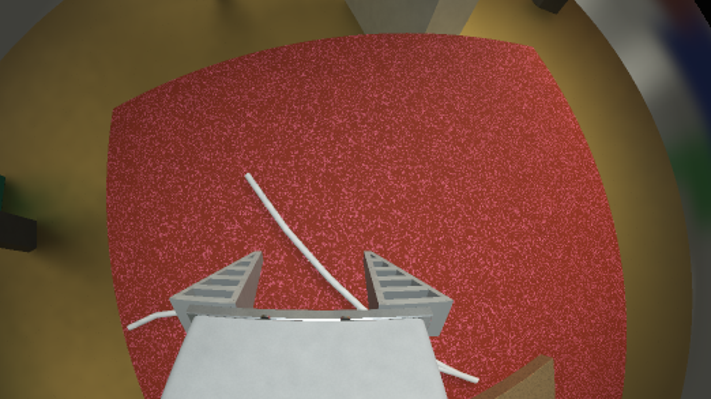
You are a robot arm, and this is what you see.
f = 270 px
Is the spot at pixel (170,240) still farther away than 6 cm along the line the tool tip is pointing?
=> yep
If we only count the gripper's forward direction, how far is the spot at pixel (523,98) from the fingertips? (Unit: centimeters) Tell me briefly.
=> 25.1 cm from the fingertips.
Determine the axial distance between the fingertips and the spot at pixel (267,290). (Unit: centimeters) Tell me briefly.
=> Still 6.2 cm.
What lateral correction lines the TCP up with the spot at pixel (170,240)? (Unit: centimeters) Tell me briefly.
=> About 16.7 cm left.
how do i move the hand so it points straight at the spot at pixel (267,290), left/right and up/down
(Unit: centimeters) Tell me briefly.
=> 5.2 cm left and 8.7 cm down.
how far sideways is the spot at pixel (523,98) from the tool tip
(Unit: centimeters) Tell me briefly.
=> Looks like 32.6 cm right.
